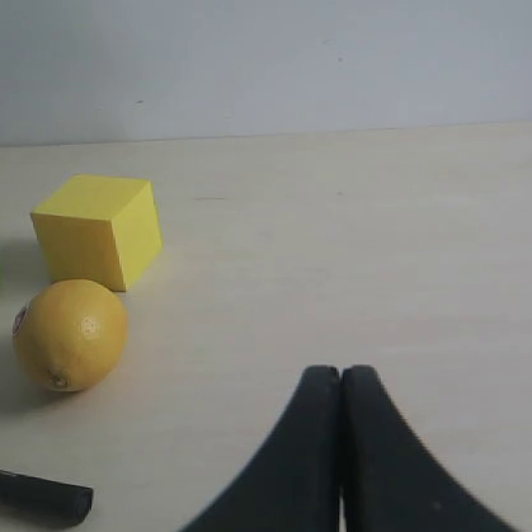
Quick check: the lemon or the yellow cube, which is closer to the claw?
The lemon
